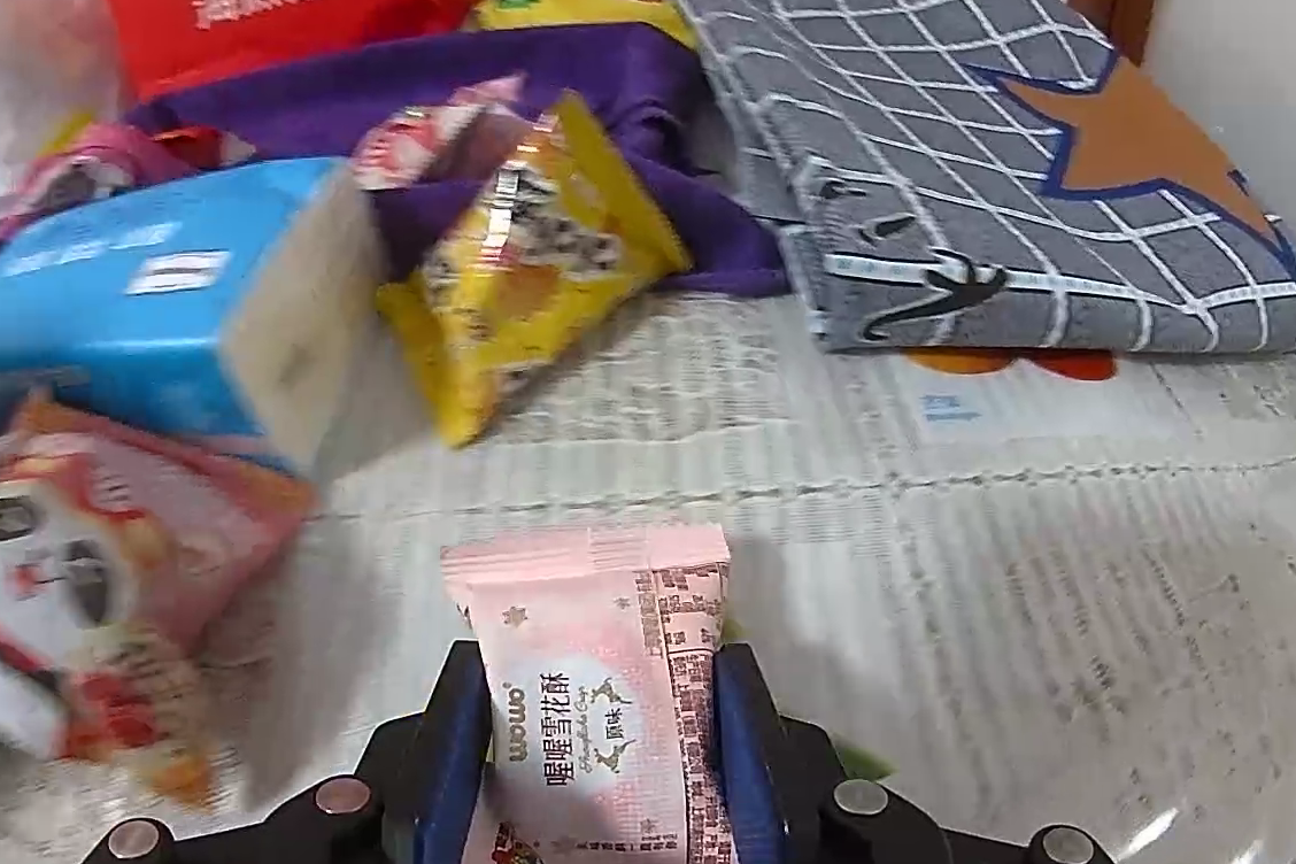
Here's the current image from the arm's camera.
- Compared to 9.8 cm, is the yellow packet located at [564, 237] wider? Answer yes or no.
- no
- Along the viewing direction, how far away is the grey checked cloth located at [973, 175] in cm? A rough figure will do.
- 21 cm
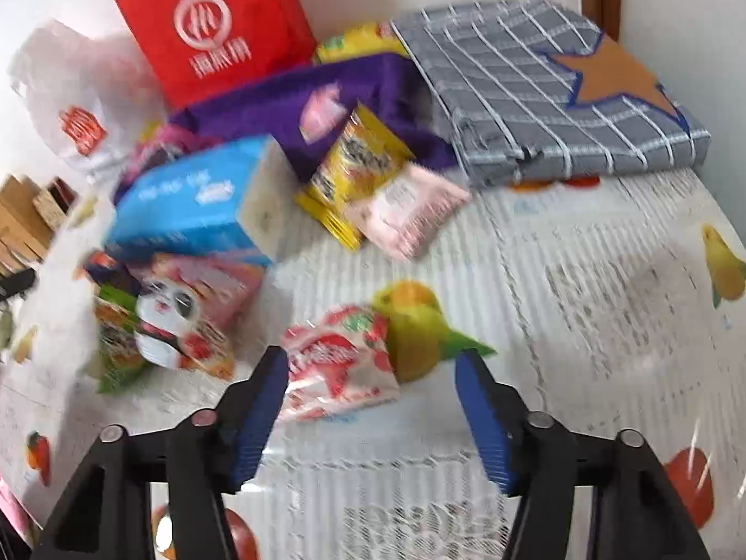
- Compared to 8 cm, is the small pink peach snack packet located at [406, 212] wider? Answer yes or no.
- no
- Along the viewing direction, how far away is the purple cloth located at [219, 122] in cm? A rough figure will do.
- 40 cm
